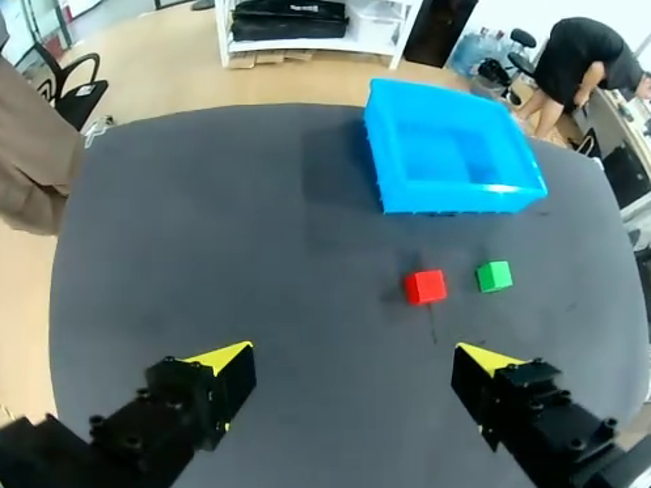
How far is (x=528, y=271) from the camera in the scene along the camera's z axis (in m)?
0.305

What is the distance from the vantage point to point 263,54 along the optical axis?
4.598 ft

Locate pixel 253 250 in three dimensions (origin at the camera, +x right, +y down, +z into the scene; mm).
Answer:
(-76, 7, 282)

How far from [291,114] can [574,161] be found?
633 mm

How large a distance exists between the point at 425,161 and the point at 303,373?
0.298 metres

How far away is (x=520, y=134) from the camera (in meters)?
0.305

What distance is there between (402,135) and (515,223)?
208 mm

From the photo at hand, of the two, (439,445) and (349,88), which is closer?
(439,445)

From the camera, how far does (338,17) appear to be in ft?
4.088

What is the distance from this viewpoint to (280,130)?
1.128 ft

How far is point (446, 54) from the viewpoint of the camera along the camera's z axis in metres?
1.514

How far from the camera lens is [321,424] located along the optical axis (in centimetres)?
22.6

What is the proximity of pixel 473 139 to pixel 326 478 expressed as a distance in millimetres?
501

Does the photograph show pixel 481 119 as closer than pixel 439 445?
No

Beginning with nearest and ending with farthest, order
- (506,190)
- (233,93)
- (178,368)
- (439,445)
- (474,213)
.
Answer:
(178,368) < (439,445) < (506,190) < (474,213) < (233,93)

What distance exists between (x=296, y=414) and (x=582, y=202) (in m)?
0.631

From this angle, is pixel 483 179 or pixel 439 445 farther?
pixel 483 179

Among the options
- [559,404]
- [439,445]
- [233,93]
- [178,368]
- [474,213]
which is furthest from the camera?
[233,93]

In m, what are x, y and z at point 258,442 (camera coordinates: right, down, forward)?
(-0.070, 0.191, 0.211)

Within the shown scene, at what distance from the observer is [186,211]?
0.950 feet

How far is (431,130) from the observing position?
1.192ft

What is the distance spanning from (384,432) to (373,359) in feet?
0.266

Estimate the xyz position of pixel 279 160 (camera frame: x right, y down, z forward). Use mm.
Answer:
(-58, -103, 326)
